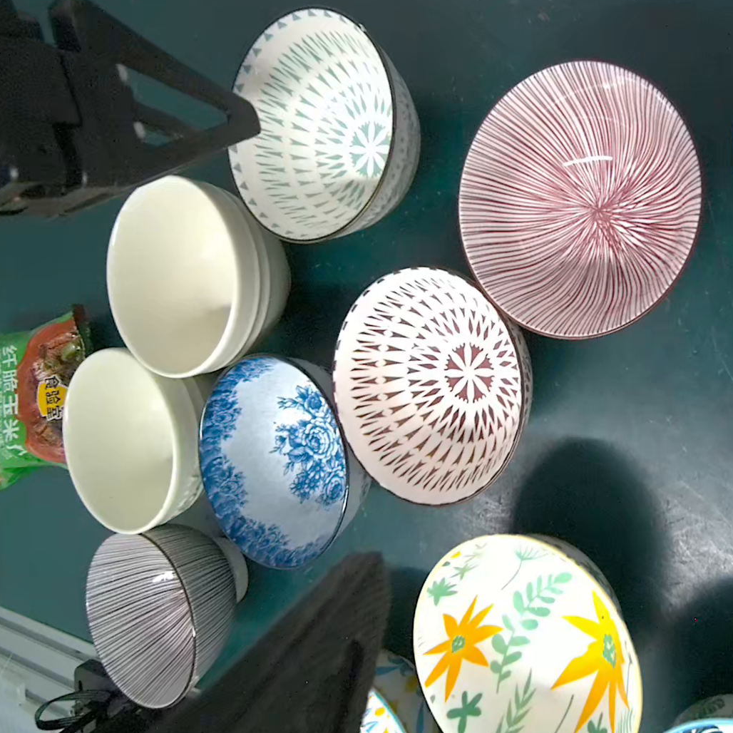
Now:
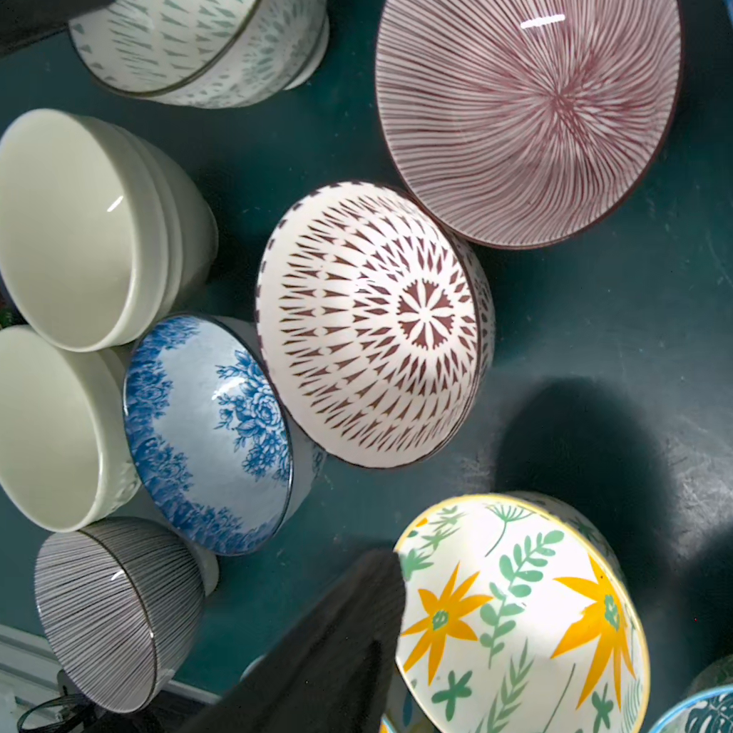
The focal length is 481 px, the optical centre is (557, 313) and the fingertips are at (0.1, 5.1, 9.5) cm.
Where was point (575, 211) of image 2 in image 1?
[608, 308]
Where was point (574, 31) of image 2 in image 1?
[616, 163]
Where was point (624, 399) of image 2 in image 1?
[634, 462]
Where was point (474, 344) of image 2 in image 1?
[512, 404]
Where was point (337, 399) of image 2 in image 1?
[390, 440]
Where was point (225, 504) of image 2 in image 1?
[274, 521]
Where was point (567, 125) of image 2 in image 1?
[603, 233]
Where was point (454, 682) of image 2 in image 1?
[466, 701]
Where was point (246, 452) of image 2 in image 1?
[294, 476]
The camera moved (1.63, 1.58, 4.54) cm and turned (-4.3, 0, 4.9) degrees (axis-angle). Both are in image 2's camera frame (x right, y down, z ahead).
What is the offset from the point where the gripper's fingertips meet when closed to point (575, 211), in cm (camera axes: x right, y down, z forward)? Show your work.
In image 1: (608, 308)
Lens distortion: small, but non-square pixels can throw off triangulation
Estimated depth ≈ 18.8 cm
Right of the camera ≈ 0.7 cm
Down from the camera ≈ -3.7 cm
From the fingertips = (right, down, depth) − fingertips = (0.7, -3.7, 18.8) − (0.1, 5.1, 9.5) = (0.6, -8.8, 9.3) cm
Between the fingers? no
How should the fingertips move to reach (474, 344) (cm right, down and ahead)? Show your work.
In image 1: (512, 404)
Lens distortion: small
Corrected for the turn = (512, 404) rotated by (4.3, 0, -4.9) degrees = (519, 371)
Disparity in x = 519 − 474 = 45 px
Pixels from centre = 519 − 557 = -38 px
Depth = (focal length × move right − pixels from centre × move ahead) ÷ disparity = (481 × 1.63 − (-38) × 4.54) ÷ 45 = (784.03 − (-172.52)) ÷ 45 = 956.55 ÷ 45 = 21.3 cm
Right of the camera = (x − centre x) × depth ÷ focal length = (474 − 557) × 21.3 ÷ 481 = -3.7 cm
Down from the camera = (y − centre y) × depth ÷ focal length = (344 − 313) × 21.3 ÷ 481 = 1.4 cm
From the fingertips = (right, down, depth) − fingertips = (-3.7, 1.4, 21.3) − (0.1, 5.1, 9.5) = (-3.8, -3.7, 11.8) cm
Between the fingers? no
